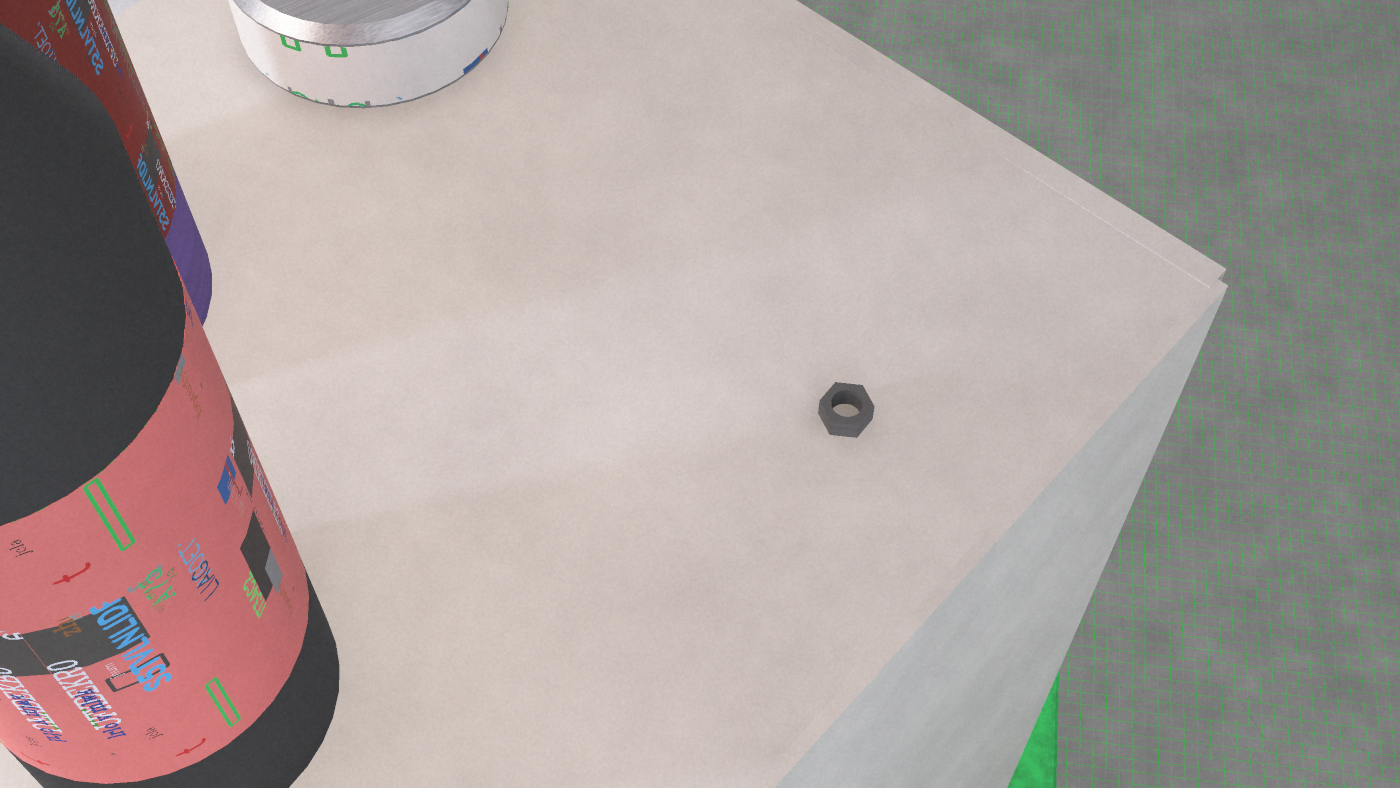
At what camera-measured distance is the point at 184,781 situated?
37.1cm

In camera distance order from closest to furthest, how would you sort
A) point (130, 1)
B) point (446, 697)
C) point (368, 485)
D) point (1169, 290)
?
point (446, 697)
point (368, 485)
point (1169, 290)
point (130, 1)

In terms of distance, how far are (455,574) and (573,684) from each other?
4.4cm

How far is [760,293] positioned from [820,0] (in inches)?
77.17

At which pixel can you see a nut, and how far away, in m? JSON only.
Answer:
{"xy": [846, 397], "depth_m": 0.460}

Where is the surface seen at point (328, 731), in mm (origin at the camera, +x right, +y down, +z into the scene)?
(-90, 82, 412)

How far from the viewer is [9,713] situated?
1.093ft

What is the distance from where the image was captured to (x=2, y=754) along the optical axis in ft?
1.341

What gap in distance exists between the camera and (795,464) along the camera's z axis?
45.3 cm

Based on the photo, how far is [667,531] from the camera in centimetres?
44.2

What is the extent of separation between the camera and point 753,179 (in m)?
0.506

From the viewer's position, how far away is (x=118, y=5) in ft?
2.281

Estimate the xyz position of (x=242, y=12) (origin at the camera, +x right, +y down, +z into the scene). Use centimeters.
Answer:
(-13.5, -11.2, 50.1)

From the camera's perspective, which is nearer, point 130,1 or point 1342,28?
point 130,1

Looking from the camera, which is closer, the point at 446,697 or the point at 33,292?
the point at 33,292

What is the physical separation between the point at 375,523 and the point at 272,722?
0.076m

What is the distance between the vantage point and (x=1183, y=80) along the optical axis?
228.6 centimetres

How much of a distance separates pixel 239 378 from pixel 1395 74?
7.071 feet
